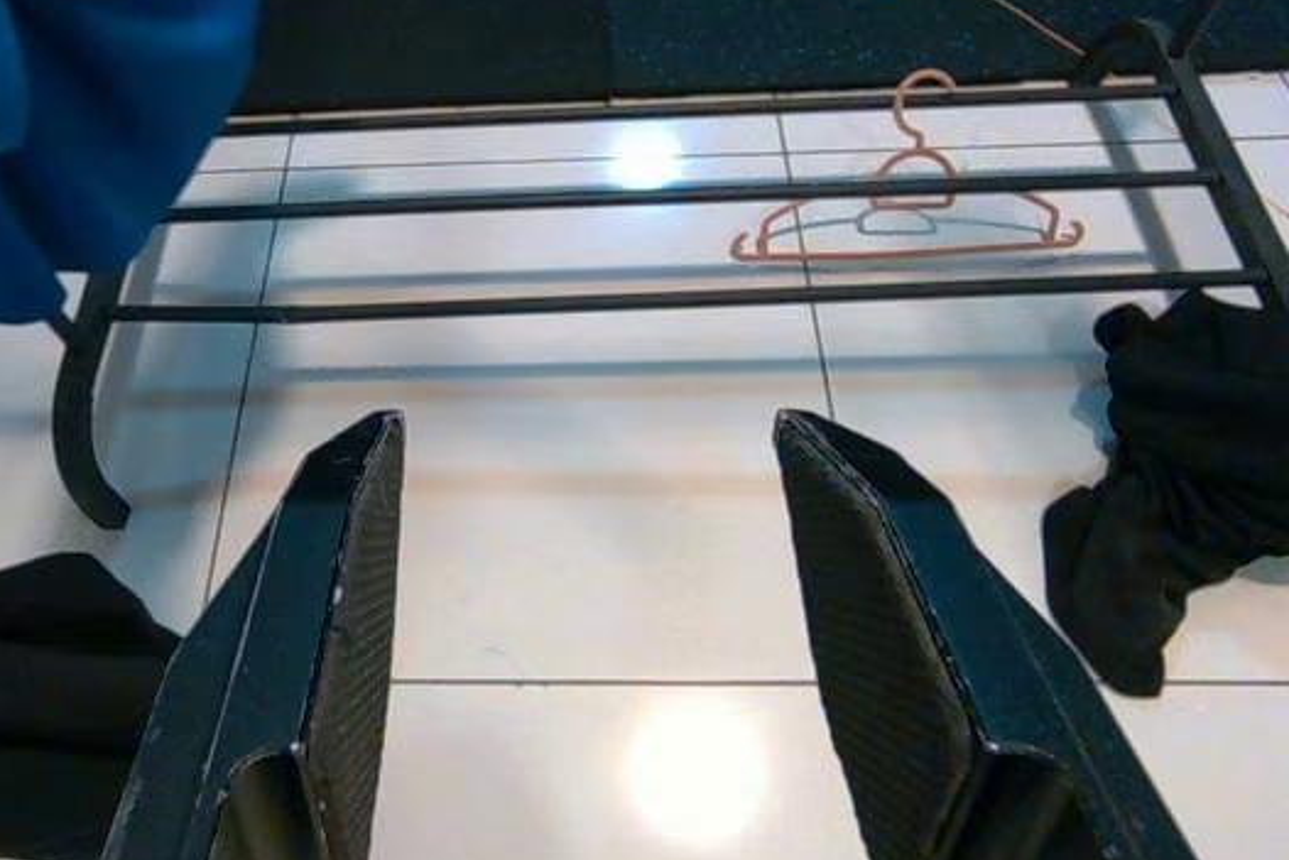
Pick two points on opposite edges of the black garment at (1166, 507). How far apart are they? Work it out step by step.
Physical size: about 26.5 cm
Opposite edges: (1166, 312), (1166, 638)
Apparent size = 638 - 312 = 326 px
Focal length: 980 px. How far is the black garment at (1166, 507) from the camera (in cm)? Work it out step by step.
Depth = focal length * physical size / apparent size = 980 * 26.5 / 326 = 79.7 cm
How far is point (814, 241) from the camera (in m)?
1.009
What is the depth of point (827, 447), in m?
0.098
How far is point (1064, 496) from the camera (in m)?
0.847
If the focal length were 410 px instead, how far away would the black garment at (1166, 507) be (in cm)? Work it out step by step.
Depth = focal length * physical size / apparent size = 410 * 26.5 / 326 = 33.3 cm
